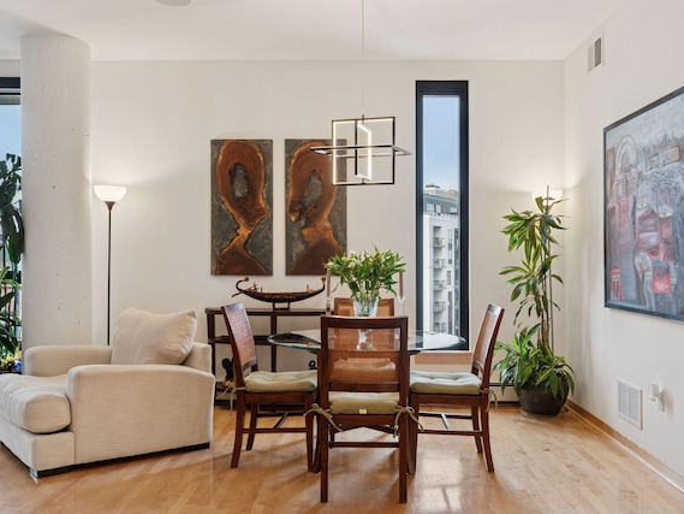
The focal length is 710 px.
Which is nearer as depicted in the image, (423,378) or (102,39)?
(423,378)

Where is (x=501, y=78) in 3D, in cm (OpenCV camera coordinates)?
(136, -151, 605)

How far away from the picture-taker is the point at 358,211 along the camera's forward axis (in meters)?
6.08

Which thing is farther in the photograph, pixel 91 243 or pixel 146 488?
pixel 91 243

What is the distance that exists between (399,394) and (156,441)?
1621 mm

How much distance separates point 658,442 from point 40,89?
4.87 metres

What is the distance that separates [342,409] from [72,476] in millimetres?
1600

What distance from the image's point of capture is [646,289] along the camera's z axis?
4200 millimetres

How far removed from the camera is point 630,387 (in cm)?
449

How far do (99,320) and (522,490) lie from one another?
391 centimetres

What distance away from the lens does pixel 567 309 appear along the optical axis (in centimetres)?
585

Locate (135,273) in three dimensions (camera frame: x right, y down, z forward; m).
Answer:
(-1.76, 0.14, 6.10)

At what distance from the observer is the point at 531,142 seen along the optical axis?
6023mm

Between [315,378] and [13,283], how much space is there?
116 inches

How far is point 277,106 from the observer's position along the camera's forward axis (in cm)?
609

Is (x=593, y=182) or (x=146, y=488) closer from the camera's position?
(x=146, y=488)

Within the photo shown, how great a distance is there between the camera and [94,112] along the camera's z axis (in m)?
6.11

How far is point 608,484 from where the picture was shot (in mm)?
3822

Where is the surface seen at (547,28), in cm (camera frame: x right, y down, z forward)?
(149, -166, 516)

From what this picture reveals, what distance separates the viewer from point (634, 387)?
4.43m

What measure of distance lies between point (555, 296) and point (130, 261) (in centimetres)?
361
